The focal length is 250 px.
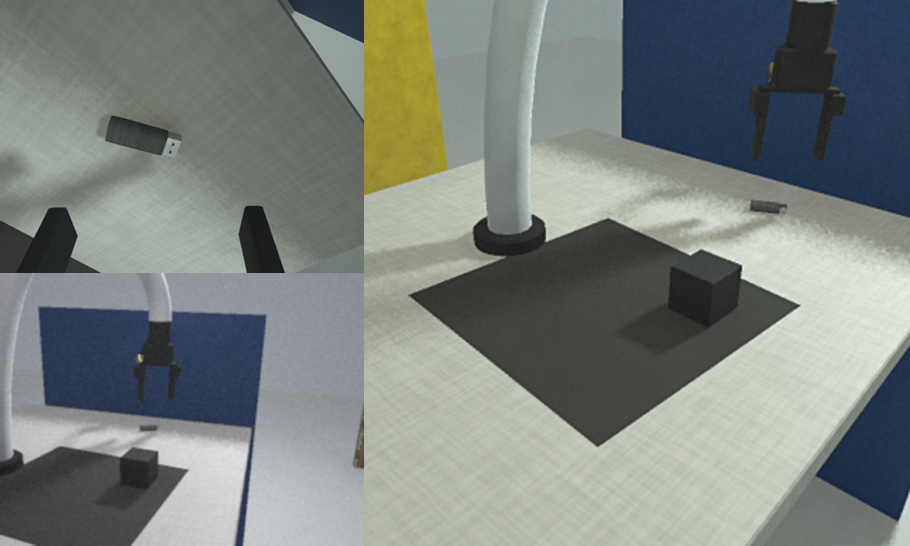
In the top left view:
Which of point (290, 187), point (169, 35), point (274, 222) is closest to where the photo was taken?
point (169, 35)

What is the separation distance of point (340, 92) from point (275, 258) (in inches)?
4.95

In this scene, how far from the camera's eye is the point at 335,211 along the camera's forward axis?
0.777ft

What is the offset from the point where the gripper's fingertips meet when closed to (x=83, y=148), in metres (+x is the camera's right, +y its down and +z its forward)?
(-0.064, -0.031, 0.075)

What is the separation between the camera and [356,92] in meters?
0.90

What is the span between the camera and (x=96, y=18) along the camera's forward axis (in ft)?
0.47

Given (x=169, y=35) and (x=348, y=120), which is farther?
(x=348, y=120)

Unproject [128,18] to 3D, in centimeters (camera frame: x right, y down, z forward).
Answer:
(-3.0, -6.7, 14.4)

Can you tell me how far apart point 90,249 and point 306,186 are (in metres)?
0.23

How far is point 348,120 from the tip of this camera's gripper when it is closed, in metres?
0.15

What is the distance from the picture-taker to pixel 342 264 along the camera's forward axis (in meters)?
1.54

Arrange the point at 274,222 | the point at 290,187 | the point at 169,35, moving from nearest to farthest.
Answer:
the point at 169,35
the point at 290,187
the point at 274,222

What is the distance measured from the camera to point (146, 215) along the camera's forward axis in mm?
243

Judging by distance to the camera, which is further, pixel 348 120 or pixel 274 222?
pixel 274 222

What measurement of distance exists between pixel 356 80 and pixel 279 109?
2.942 feet

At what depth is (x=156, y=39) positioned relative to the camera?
5.91 inches

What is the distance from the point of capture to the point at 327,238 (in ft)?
0.85

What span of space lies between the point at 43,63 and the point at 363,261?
77.49 inches

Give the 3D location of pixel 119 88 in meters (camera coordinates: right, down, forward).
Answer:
(-0.042, -0.032, 0.168)

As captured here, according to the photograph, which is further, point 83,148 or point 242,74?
point 83,148

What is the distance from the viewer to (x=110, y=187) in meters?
0.22

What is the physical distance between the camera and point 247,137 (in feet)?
0.62

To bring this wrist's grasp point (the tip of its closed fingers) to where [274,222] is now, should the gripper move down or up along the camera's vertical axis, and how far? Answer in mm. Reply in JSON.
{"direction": "down", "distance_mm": 44}

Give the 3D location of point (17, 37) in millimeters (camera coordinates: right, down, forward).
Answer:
(-97, -58, 150)

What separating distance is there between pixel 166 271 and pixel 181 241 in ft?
0.21

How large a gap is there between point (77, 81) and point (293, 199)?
20.2 centimetres

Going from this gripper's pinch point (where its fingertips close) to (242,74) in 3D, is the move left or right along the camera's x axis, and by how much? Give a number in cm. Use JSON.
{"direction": "right", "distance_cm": 5.0}
